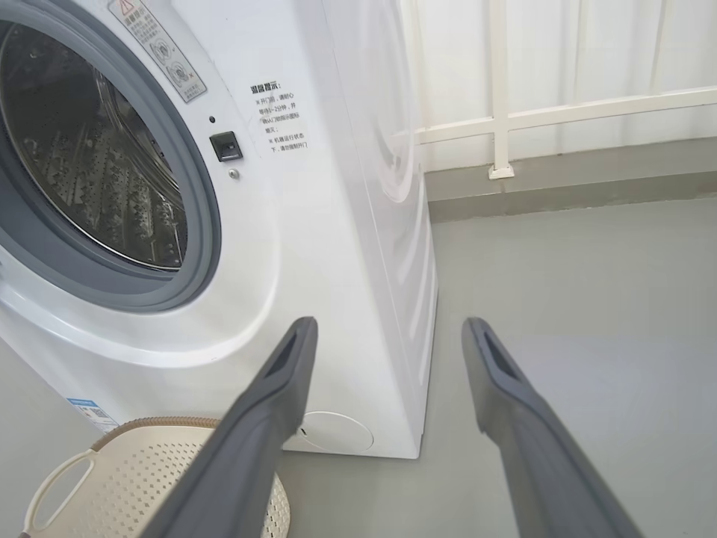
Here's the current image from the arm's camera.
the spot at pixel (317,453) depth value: 54 cm
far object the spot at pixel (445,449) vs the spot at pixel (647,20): The spot at pixel (647,20)
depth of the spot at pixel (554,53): 83 cm
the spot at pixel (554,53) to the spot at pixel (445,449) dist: 90 cm
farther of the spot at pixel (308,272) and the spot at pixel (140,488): The spot at pixel (140,488)
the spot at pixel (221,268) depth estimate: 37 cm
